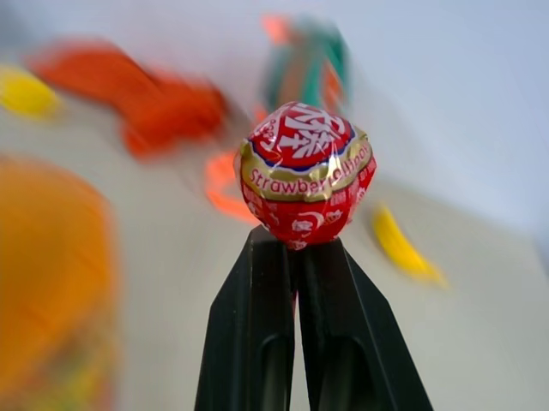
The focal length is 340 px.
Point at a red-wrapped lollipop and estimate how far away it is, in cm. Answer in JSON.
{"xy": [304, 176], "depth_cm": 6.5}
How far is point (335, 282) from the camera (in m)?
0.066
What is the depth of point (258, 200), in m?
0.070
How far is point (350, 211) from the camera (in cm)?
7.1
